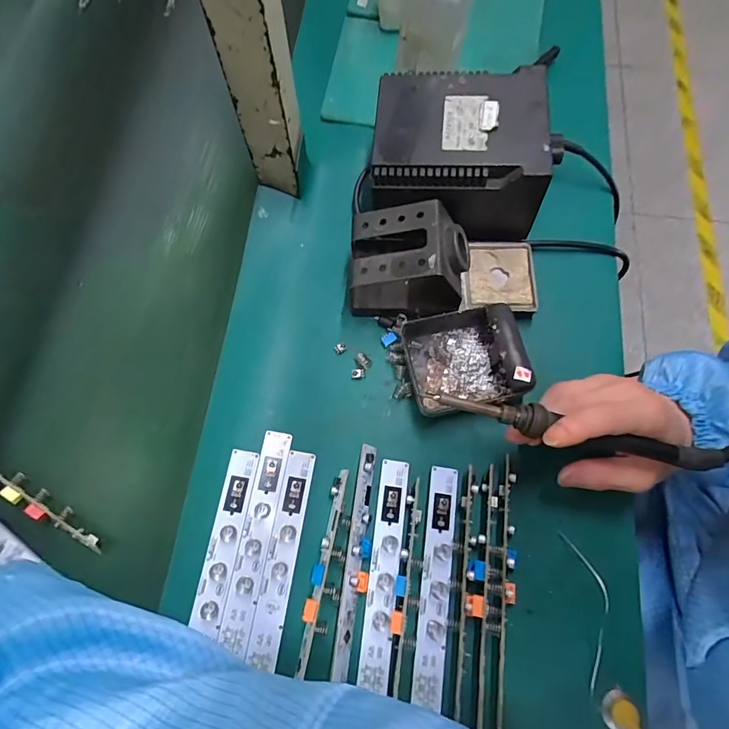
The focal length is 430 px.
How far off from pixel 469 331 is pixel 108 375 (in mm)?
374

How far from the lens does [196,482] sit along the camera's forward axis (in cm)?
34.9

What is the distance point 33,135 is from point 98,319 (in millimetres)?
207

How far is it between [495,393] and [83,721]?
314 millimetres

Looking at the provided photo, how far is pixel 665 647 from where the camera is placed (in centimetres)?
38.6

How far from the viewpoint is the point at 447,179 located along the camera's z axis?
0.338 meters

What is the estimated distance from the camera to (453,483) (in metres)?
0.333

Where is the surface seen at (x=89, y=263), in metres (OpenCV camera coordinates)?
(-0.276, -0.102, 0.433)

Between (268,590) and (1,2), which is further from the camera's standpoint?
(1,2)

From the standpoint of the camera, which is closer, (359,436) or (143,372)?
(359,436)

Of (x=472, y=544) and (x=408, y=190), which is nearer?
(x=472, y=544)

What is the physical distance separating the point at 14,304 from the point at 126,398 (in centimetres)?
13.3

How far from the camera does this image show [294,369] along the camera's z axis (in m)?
0.371

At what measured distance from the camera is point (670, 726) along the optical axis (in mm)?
378

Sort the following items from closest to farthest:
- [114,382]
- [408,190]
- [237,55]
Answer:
[237,55]
[408,190]
[114,382]

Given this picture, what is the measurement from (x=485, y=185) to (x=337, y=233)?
0.146m

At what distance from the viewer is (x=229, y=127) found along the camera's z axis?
36.5 centimetres

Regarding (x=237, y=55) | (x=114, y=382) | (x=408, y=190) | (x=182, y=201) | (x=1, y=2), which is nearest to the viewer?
(x=237, y=55)

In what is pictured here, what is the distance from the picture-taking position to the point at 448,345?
0.373m

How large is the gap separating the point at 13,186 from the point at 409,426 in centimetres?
46.1

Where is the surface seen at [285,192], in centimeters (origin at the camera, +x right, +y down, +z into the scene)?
(-7.6, -16.5, 41.4)

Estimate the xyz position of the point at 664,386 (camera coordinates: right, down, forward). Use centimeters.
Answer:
(23.5, 1.7, 33.8)

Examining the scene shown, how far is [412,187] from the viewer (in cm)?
34.7
